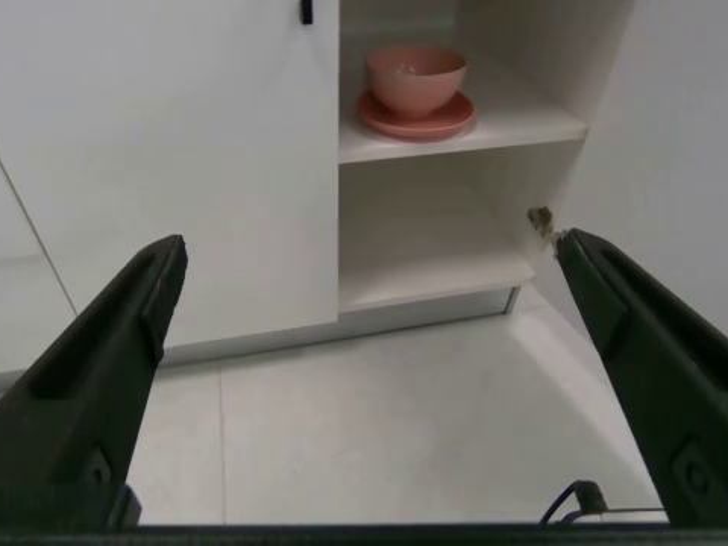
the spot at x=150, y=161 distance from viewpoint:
58 centimetres
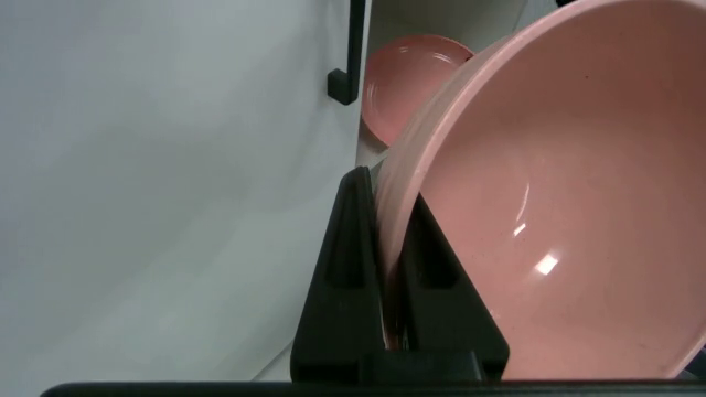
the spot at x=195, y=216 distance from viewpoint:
24 centimetres
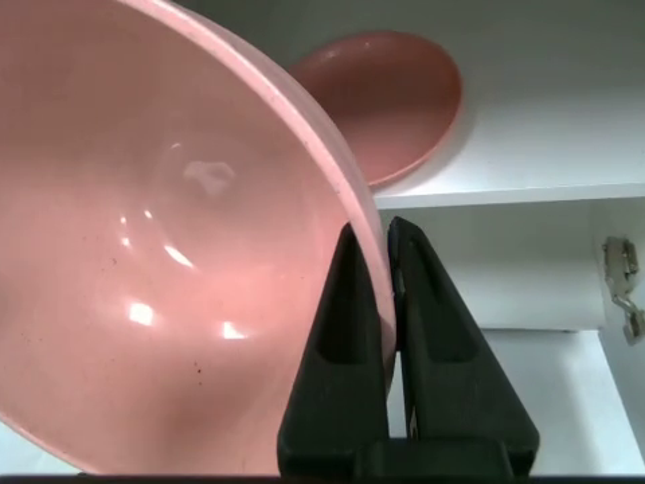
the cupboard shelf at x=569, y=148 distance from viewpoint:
29 centimetres
